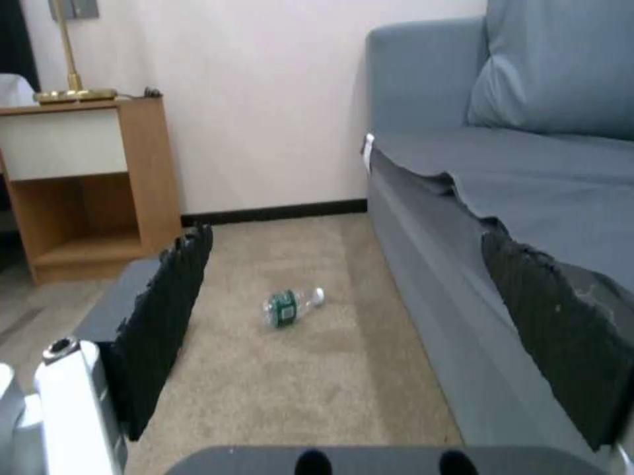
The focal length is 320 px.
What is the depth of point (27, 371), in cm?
75.3
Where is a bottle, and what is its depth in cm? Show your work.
Position in the image: (287, 305)
Edge pixels: (264, 315), (324, 295)
Span in the image = sqrt((324 - 264)^2 + (315 - 295)^2) = 63 px
Real span ≈ 17.6 cm
Depth = focal length * real span / span in the image = 320 * 17.6 / 63 = 89.4 cm
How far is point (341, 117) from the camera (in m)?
1.408
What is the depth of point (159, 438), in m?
0.597
